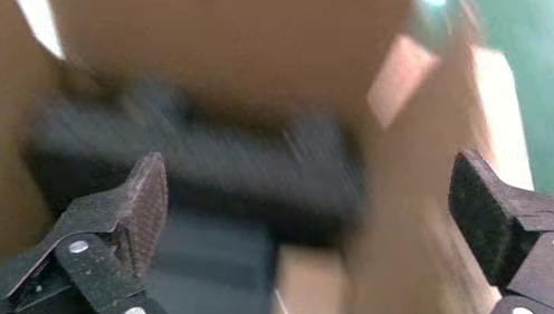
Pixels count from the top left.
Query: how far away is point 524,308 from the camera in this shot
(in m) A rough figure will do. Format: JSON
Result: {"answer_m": 0.09}
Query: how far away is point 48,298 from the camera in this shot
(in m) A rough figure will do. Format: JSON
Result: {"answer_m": 0.09}
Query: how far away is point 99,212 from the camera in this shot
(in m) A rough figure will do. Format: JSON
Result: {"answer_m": 0.12}
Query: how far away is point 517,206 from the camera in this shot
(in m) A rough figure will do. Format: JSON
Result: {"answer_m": 0.12}
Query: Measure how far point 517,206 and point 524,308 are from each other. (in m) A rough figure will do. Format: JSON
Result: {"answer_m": 0.04}
